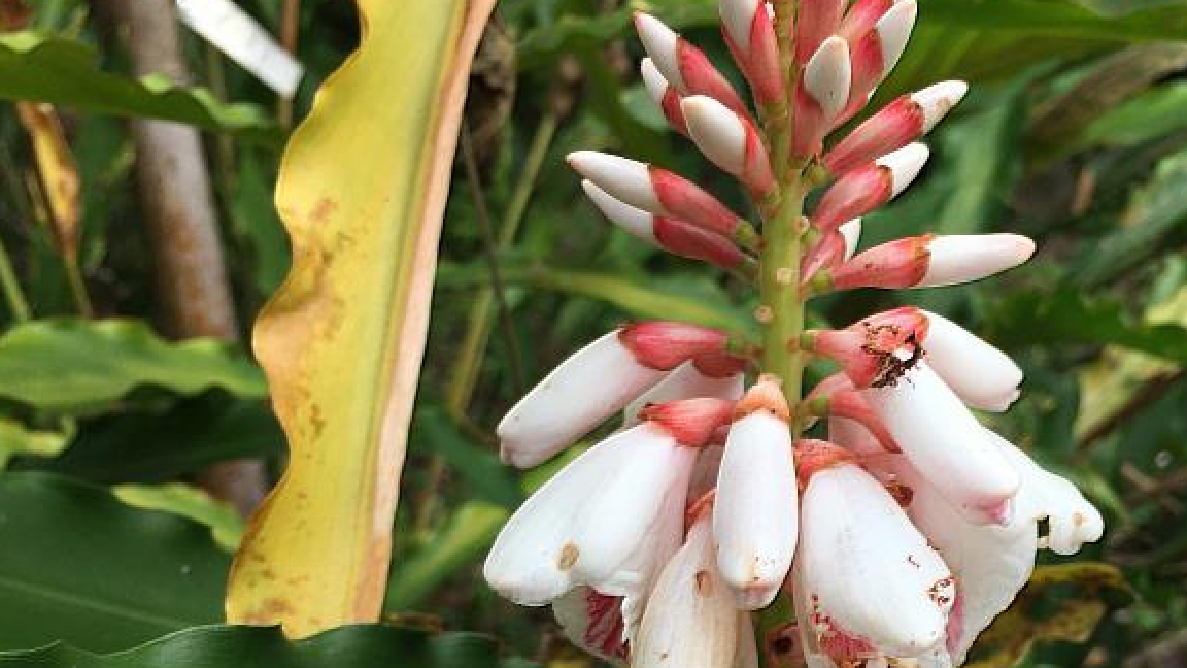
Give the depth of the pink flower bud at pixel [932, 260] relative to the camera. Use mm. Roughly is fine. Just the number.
309

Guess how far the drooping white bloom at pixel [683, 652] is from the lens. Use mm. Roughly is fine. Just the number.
291

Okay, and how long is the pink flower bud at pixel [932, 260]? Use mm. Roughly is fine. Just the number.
38

